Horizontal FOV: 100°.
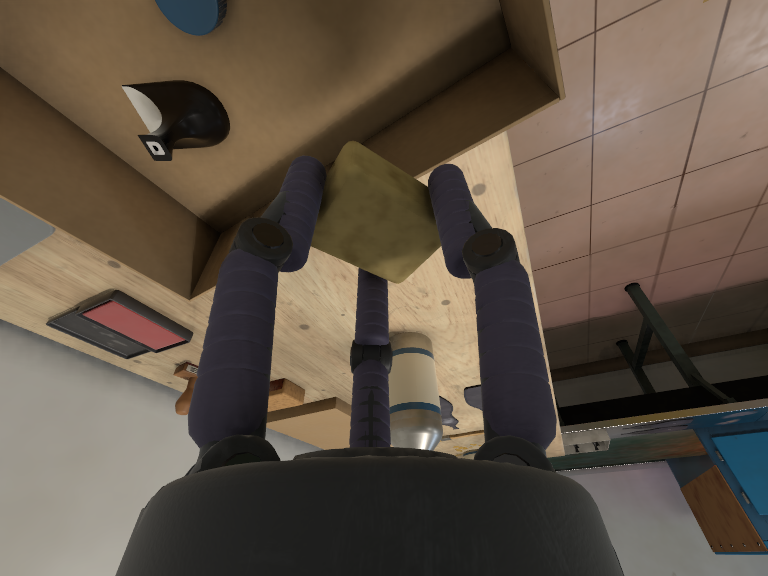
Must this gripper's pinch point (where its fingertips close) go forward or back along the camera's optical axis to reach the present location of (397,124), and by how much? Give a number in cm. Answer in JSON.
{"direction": "forward", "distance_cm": 10.4}

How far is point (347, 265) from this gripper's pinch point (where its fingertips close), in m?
0.231

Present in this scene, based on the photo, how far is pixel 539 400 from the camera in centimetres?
6.1

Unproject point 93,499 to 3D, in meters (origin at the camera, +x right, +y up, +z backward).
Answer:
(-0.424, -0.308, -0.467)

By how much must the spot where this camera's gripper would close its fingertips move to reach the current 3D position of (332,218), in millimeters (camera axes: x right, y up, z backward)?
(-15, 0, 12)

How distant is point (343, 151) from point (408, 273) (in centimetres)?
5.5

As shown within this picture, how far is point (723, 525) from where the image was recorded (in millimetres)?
1363

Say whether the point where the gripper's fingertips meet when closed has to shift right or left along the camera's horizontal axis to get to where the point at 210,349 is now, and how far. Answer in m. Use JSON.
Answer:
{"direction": "left", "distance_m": 0.031}

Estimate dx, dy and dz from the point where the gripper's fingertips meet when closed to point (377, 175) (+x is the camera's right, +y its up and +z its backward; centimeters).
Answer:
(0.1, 1.3, 2.0)

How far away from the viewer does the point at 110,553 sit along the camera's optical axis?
1.530 feet

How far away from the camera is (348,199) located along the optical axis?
110 millimetres

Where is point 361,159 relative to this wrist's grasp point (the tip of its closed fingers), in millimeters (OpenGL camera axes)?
(-4, 18, 20)

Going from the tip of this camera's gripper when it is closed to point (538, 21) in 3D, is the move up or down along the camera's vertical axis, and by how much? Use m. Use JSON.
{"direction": "up", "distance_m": 0.089}

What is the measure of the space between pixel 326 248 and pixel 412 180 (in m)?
0.042

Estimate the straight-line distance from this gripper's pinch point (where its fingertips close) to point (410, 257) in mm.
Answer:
19

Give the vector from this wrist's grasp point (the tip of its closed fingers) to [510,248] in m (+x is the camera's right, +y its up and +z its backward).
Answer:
(0.035, -0.015, 0.046)

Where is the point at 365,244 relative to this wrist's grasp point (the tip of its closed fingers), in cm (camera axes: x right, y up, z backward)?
(-0.4, -0.8, 0.2)

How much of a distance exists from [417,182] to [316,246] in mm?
46

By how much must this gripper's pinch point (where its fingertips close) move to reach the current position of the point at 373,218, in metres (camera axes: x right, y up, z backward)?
(-0.001, 0.000, 0.012)

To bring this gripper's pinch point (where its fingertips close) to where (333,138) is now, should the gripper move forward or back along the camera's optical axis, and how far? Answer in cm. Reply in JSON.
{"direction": "forward", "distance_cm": 11.8}
